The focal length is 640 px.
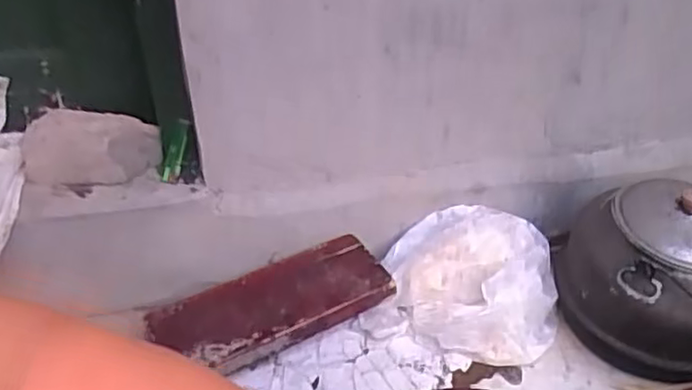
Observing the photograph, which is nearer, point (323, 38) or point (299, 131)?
point (323, 38)

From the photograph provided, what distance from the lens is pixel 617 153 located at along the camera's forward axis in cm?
94.7

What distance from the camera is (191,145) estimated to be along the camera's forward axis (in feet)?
2.745

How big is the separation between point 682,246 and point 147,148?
0.657 m

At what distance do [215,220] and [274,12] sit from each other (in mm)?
278

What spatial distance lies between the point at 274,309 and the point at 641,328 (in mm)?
439

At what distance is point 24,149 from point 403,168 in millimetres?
457

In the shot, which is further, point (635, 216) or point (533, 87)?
point (533, 87)

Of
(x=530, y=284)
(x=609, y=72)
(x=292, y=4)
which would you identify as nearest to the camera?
(x=292, y=4)

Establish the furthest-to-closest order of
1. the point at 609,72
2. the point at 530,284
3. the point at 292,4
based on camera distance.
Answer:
the point at 609,72 > the point at 530,284 > the point at 292,4

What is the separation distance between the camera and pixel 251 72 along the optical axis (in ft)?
2.503

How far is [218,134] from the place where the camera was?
801mm

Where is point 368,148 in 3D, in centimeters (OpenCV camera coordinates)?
(3.3, -6.1, 85.2)

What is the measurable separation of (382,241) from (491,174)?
0.602ft

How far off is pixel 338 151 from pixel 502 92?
23.6cm

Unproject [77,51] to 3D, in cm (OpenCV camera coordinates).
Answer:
(-30.9, -16.9, 81.7)

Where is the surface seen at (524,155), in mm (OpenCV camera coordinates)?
(262, -59, 915)

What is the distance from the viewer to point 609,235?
29.53 inches

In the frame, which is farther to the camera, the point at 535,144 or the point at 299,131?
the point at 535,144

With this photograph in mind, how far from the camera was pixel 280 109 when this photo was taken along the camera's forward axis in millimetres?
801

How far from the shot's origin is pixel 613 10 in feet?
2.709

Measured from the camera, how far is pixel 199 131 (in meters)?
0.790

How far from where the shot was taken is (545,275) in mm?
842
